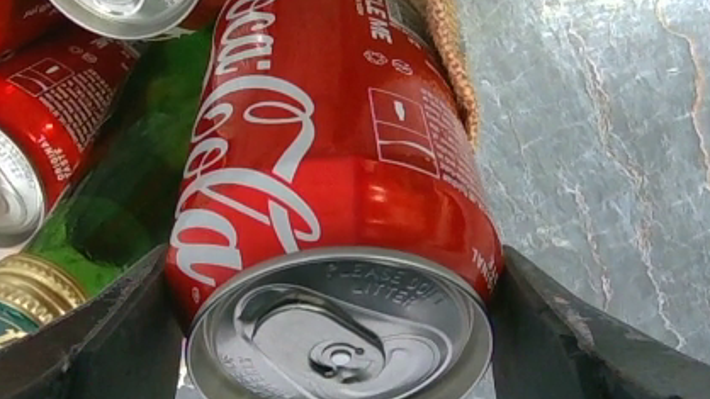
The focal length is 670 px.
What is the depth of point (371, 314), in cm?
11.3
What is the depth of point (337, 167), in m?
0.110
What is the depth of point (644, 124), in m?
0.310
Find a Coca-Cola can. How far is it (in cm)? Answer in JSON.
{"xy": [332, 270], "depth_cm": 10.7}
